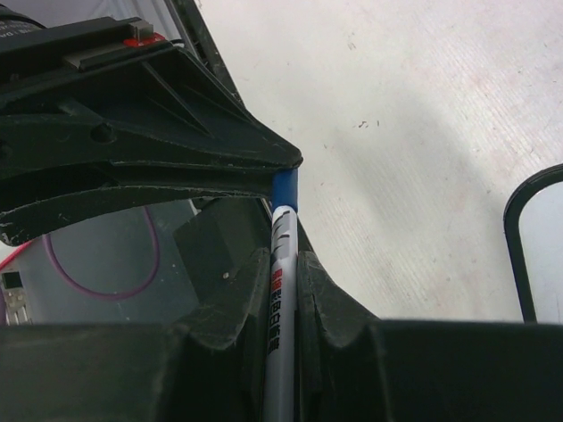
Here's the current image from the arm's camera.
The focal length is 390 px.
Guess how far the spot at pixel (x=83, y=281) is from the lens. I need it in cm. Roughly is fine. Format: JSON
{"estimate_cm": 61}

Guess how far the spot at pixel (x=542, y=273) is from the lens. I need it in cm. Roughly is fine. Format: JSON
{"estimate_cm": 17}

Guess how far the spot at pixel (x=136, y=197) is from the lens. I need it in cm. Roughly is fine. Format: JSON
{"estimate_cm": 17}

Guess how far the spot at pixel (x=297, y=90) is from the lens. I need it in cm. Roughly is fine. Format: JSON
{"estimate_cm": 43}

